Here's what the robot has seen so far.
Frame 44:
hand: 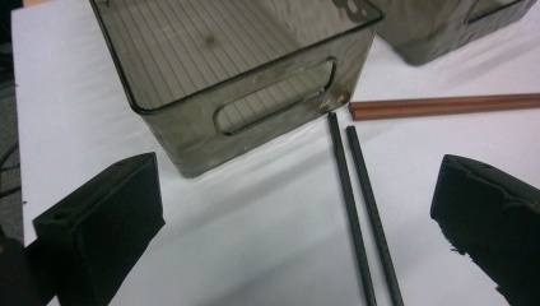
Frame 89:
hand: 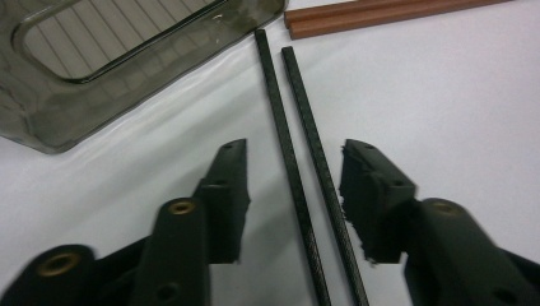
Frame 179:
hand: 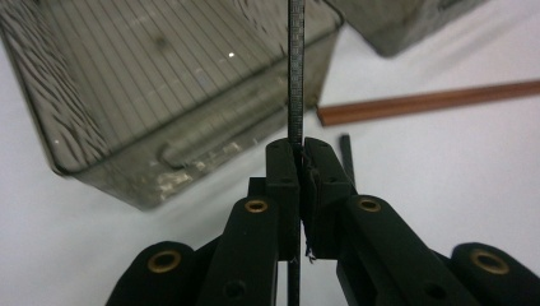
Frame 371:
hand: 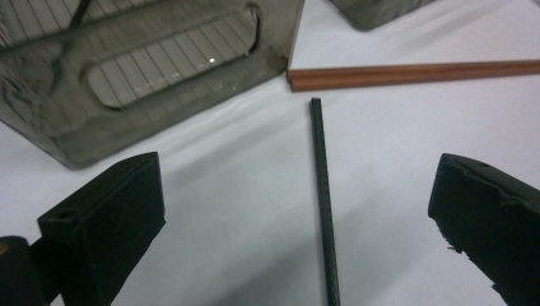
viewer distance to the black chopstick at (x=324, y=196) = 15.4 cm
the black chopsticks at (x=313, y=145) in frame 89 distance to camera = 13.3 cm
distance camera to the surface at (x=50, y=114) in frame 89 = 11.0 cm
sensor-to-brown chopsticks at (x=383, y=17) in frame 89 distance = 15.4 cm
